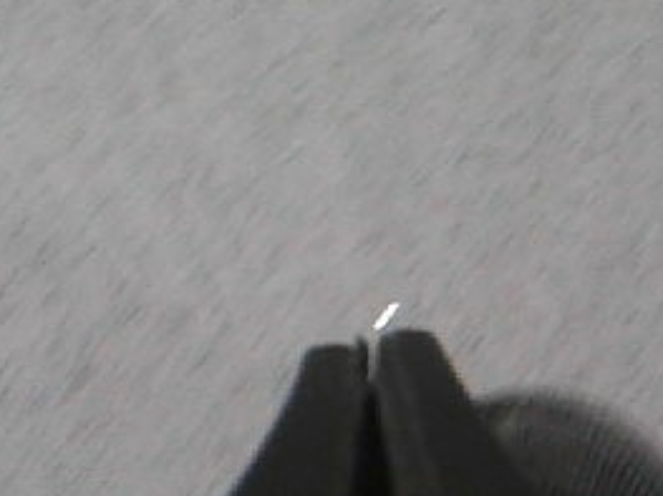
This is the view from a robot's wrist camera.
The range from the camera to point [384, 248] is 19.3 inches.
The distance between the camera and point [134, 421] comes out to 18.4 inches.
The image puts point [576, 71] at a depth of 20.4 inches.
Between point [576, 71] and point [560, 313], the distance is 4.4 inches.
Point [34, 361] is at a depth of 19.0 inches.
